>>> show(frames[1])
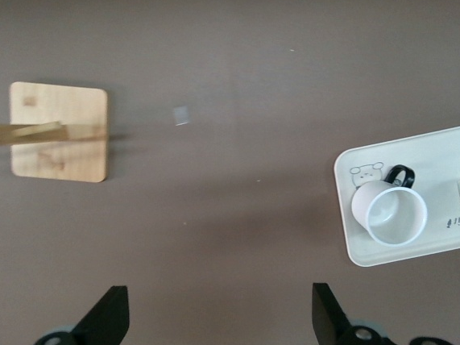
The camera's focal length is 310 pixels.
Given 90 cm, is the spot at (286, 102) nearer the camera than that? yes
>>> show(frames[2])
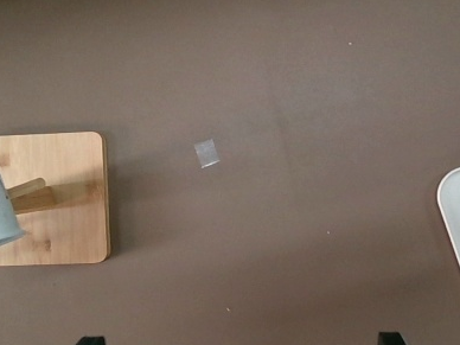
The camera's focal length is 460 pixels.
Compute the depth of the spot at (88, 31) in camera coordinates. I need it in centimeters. 58.9 cm
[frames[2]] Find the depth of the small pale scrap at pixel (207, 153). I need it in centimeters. 56.6 cm
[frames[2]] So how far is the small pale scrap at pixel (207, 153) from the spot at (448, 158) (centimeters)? 28.9 cm
